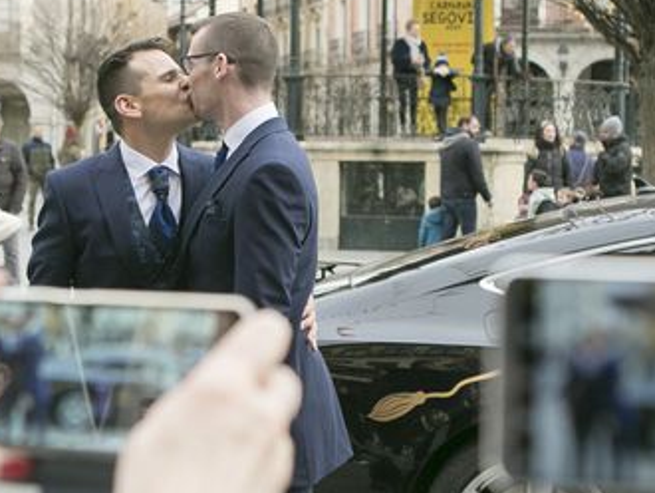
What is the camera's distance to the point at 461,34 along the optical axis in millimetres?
19171

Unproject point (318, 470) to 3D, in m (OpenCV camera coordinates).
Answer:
(-0.02, 0.55, 3.39)

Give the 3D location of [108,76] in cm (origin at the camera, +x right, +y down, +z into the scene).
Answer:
(-62, -48, 391)

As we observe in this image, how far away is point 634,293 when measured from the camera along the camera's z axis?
95 cm

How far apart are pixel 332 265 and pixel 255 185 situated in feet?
8.67

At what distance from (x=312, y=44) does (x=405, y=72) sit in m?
42.9

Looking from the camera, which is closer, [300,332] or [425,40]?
[300,332]

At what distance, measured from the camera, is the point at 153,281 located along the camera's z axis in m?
3.52

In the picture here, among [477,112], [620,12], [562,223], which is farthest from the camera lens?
[477,112]

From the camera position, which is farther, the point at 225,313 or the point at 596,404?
the point at 225,313

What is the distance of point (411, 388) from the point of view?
440cm

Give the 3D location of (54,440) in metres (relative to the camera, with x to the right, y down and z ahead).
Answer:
(-0.22, 0.16, 1.12)

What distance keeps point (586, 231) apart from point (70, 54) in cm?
4197

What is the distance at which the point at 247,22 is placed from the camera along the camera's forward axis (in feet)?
11.9

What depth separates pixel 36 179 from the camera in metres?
23.1

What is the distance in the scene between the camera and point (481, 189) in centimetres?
1481

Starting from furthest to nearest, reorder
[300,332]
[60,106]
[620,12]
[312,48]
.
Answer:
1. [312,48]
2. [60,106]
3. [620,12]
4. [300,332]

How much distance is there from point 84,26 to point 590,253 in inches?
1754

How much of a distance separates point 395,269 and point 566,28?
40.6 metres

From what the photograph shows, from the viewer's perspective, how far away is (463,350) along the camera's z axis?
4363 millimetres

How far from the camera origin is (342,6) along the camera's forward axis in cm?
5561

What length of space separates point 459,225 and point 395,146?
422 cm

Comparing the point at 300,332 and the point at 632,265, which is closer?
the point at 632,265
